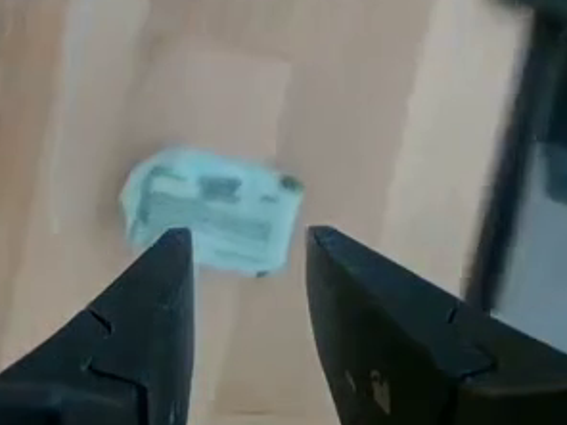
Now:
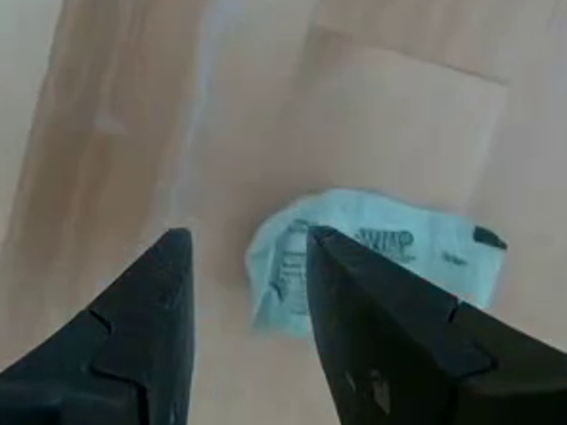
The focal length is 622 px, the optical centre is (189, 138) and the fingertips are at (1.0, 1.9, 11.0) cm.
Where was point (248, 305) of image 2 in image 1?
[121, 235]
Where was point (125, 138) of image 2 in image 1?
[11, 116]
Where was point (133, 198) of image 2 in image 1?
[25, 162]
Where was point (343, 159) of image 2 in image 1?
[182, 124]
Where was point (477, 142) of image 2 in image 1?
[274, 108]
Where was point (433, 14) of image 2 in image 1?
[231, 12]
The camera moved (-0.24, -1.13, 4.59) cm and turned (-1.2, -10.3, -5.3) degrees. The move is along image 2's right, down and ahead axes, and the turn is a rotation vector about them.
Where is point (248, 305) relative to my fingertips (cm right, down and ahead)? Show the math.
Match in image 1: (121, 235)
Lens distortion: small
With the camera's turn undone = (121, 235) rotated by (1.2, 10.3, 5.3) degrees = (225, 220)
Shift in y = 220 - 305 = -85 px
Pixels from centre = 220 - 138 = 82 px
Depth = (focal length · move down - pixels from centre · move ahead) / shift = (622 · (-1.13) - 82 · 4.59) / (-85) = (-702.86 - 376.38) / (-85) = -1079.24 / (-85) = 12.7 cm
Right of the camera = (x - centre x) · depth / focal length = (248 - 189) · 12.7 / 622 = 1.2 cm
Down from the camera = (y - centre y) · depth / focal length = (305 - 138) · 12.7 / 622 = 3.4 cm
Offset = (right, down, depth) - fingertips = (1.2, 3.4, 12.7) - (1.0, 1.9, 11.0) = (0.2, 1.5, 1.7) cm
Between the fingers? no
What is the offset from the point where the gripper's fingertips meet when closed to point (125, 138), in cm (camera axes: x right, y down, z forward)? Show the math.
Match in image 1: (11, 116)
Lens distortion: small
With the camera's turn undone = (11, 116) rotated by (1.2, 10.3, 5.3) degrees = (130, 93)
Shift in y = 93 - 138 = -45 px
Pixels from centre = 93 - 138 = -45 px
Depth = (focal length · move down - pixels from centre · move ahead) / shift = (622 · (-1.13) - (-45) · 4.59) / (-45) = (-702.86 - (-206.55)) / (-45) = -496.31 / (-45) = 11.0 cm
Right of the camera = (x - centre x) · depth / focal length = (125 - 189) · 11.0 / 622 = -1.1 cm
Down from the camera = (y - centre y) · depth / focal length = (138 - 138) · 11.0 / 622 = 0.0 cm
Offset = (right, down, depth) - fingertips = (-1.1, 0.0, 11.0) - (1.0, 1.9, 11.0) = (-2.1, -1.9, 0.0) cm
Between the fingers? maybe
